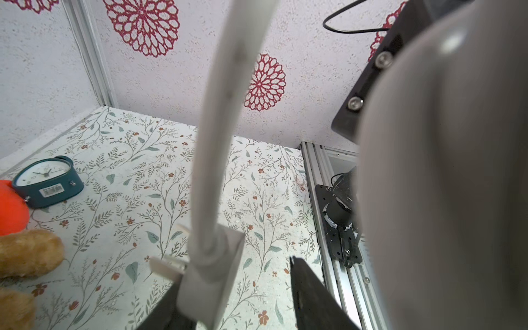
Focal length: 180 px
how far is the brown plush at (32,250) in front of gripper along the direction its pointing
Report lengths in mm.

Looking down the gripper's axis, the fingertips are behind the brown plush at (32,250) by 125 millimetres.

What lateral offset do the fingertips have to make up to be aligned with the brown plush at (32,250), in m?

Measured left/right from the fingertips, the brown plush at (32,250) sits 0.322 metres left.

